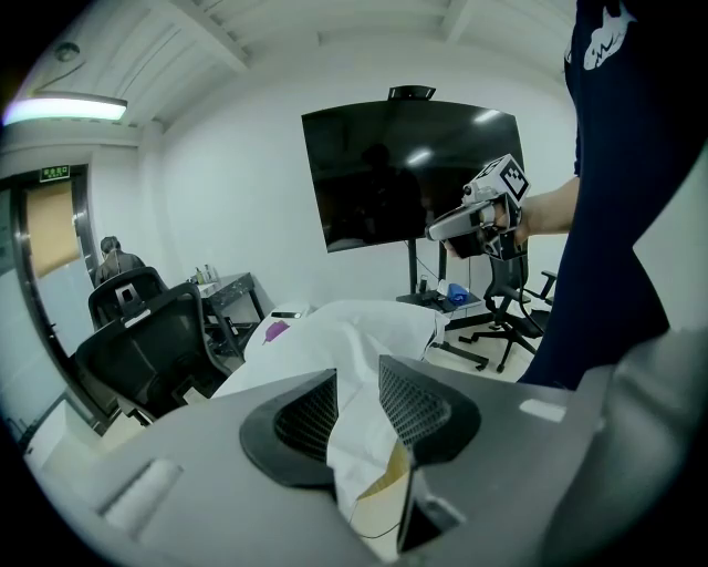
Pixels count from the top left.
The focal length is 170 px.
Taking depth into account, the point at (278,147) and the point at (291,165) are 20 cm apart.
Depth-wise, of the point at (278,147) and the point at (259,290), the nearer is the point at (278,147).
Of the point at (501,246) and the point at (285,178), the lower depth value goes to the point at (501,246).
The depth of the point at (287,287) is 143 cm.
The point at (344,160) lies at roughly 67 cm from the camera.
